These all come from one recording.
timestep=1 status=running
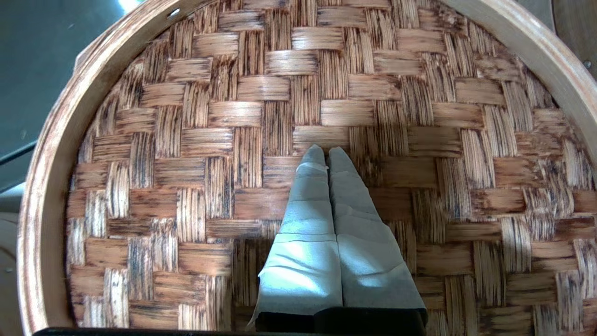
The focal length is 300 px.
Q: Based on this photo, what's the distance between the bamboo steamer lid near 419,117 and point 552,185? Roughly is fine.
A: around 7 centimetres
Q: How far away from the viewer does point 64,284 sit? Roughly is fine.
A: around 14 centimetres
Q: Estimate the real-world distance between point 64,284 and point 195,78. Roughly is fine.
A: around 12 centimetres
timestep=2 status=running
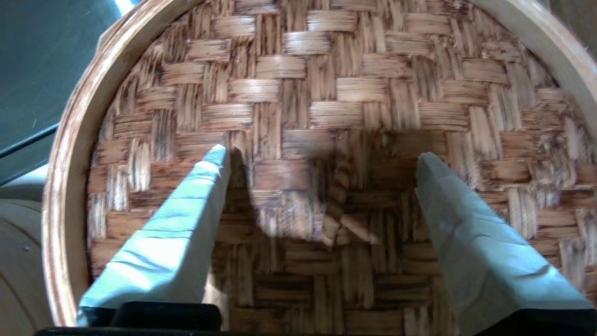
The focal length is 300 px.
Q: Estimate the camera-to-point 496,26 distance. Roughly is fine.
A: around 15 centimetres
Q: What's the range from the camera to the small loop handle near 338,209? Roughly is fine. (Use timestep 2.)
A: around 13 centimetres
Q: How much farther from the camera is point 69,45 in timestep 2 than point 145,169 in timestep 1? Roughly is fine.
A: 11 centimetres
